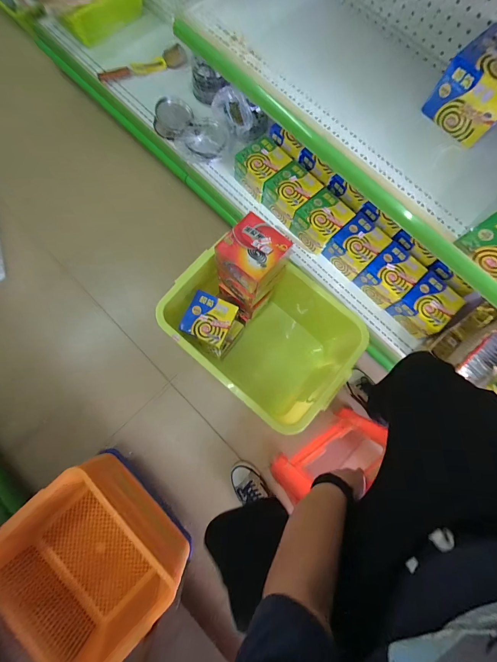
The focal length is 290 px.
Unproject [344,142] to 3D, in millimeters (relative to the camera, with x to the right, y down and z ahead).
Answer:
(195, -385, 586)

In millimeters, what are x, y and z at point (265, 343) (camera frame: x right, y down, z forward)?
(64, 46, 1060)

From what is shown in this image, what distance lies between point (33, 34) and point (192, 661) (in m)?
2.131

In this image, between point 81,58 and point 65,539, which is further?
point 81,58

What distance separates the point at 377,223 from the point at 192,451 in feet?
3.282

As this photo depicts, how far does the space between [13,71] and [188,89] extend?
0.779 m

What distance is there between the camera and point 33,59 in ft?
4.065

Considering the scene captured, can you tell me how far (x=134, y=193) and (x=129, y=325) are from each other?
968 mm

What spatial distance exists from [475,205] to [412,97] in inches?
12.69

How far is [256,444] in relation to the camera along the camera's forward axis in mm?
1023

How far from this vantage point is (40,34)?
1.117m

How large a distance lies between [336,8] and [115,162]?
131.0 cm

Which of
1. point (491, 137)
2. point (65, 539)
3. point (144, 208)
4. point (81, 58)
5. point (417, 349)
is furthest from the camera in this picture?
point (144, 208)

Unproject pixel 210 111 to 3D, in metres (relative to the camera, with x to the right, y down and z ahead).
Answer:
(-0.138, -0.795, 1.039)

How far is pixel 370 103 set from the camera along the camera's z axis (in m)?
0.805

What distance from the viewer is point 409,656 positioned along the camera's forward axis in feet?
0.640

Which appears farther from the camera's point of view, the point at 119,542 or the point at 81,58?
the point at 81,58

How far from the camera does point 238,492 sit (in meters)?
0.916

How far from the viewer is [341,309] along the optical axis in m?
0.792

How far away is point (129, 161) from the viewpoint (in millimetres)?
1652

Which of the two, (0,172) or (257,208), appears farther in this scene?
(0,172)

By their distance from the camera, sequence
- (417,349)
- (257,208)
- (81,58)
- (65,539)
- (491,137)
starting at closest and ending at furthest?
(491,137)
(65,539)
(417,349)
(257,208)
(81,58)

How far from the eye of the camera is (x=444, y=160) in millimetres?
761
